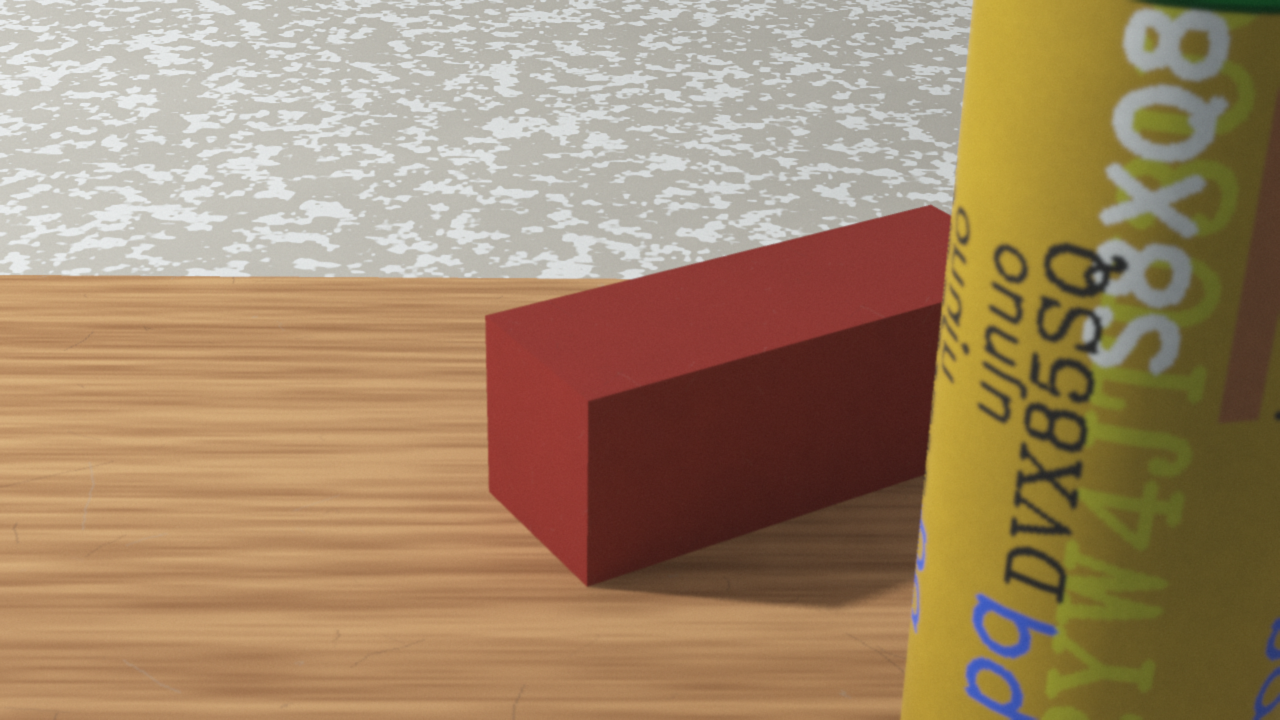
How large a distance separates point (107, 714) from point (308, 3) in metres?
0.364

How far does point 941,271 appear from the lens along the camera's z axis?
367mm

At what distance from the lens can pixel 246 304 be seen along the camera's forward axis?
17.01 inches

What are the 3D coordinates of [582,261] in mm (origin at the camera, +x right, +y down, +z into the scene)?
(-13, -23, 456)

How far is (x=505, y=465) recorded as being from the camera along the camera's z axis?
35.5 centimetres

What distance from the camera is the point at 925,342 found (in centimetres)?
35.8

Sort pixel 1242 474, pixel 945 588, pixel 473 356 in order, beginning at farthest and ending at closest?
1. pixel 473 356
2. pixel 945 588
3. pixel 1242 474

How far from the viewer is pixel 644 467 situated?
33.3 cm

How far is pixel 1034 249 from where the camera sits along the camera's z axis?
23.1 centimetres

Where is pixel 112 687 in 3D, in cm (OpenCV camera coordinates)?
(-8.4, 5.2, 31.0)

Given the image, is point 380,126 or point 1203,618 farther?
point 380,126

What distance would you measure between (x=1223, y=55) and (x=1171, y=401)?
0.140 feet

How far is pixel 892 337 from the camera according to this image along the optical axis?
1.156 feet

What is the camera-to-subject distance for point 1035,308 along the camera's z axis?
23.3 centimetres

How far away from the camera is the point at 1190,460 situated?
0.234m

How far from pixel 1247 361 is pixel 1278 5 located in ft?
0.141

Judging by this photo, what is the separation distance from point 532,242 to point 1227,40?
0.270 metres

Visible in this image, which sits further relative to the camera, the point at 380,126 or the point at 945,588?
the point at 380,126

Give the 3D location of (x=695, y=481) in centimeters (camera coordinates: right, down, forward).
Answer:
(1.0, 2.1, 34.1)

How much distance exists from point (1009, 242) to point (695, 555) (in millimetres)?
128

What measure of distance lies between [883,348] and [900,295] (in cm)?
1.2

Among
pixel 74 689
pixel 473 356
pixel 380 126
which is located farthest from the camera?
pixel 380 126
